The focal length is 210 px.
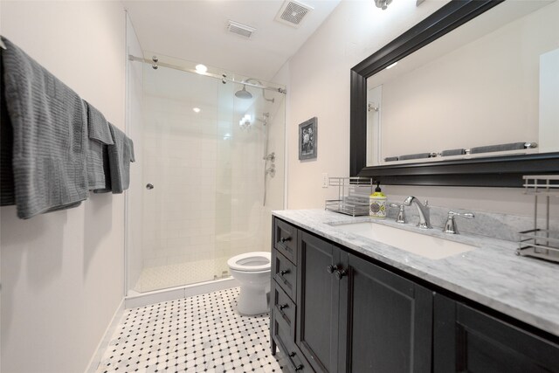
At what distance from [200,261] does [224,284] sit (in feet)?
1.72

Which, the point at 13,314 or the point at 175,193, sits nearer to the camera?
the point at 13,314

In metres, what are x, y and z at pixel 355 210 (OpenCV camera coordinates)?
(0.46, 0.14, 1.28)

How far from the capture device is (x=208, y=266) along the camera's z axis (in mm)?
2381

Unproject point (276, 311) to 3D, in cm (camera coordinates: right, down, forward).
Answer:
(-2, 74, 125)

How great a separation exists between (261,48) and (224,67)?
0.59 m

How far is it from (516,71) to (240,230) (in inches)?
94.0

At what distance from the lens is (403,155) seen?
1144 millimetres

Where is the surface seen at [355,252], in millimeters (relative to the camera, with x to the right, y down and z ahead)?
(250, 217, 703)

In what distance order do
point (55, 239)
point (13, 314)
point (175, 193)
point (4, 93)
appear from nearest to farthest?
point (4, 93)
point (13, 314)
point (55, 239)
point (175, 193)

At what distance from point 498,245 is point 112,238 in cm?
207

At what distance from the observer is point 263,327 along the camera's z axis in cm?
158

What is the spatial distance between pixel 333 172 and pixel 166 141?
6.17ft

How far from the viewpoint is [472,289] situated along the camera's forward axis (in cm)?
41

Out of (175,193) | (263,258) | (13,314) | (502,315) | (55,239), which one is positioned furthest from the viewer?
(175,193)

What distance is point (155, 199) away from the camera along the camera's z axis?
230cm

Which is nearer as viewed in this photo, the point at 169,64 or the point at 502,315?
the point at 502,315

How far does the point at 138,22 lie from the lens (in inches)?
71.8

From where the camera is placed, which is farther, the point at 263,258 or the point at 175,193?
the point at 175,193

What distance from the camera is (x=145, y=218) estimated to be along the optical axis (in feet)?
7.39

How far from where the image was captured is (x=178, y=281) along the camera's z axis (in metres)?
2.08

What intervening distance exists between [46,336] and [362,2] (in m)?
2.38

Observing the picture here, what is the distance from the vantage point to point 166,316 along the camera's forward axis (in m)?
1.68
